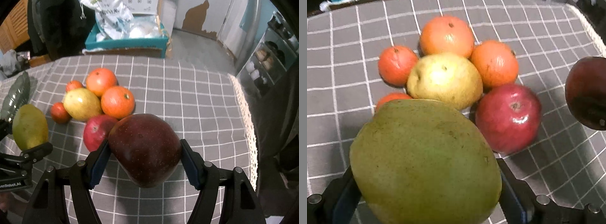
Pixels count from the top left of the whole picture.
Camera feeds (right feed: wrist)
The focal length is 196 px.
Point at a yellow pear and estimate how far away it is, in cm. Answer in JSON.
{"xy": [444, 83], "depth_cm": 16.8}
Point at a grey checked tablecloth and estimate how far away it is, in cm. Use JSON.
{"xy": [317, 71], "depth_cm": 20.7}
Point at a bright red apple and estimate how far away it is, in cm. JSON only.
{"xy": [508, 117], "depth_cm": 16.8}
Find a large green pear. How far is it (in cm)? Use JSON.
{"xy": [426, 166], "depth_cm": 6.9}
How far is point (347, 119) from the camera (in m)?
0.195
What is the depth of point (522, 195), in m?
0.072
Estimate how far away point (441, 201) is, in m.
0.068
